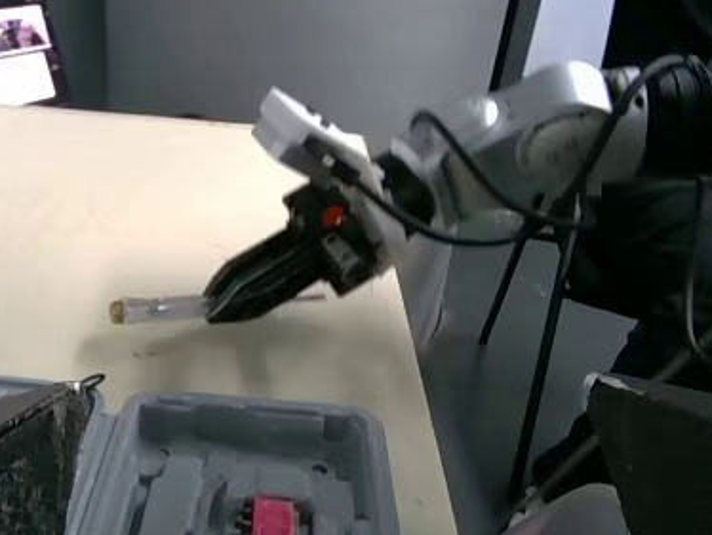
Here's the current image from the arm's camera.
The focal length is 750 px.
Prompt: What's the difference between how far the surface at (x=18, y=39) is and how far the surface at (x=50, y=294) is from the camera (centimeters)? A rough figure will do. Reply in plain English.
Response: 64 centimeters.

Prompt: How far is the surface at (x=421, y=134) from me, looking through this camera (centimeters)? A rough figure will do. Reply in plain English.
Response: It's about 41 centimeters away.

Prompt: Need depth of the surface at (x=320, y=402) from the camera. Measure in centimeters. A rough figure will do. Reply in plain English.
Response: It's about 36 centimeters away.

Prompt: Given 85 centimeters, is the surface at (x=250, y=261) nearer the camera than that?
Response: yes

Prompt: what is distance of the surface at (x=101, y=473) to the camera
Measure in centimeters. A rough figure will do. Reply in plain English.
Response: Looks like 27 centimeters.

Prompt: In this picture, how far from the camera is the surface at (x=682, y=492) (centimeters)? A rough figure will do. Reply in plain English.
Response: That's 8 centimeters.

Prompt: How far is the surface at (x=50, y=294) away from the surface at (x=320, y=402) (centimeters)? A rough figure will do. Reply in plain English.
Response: Around 18 centimeters.

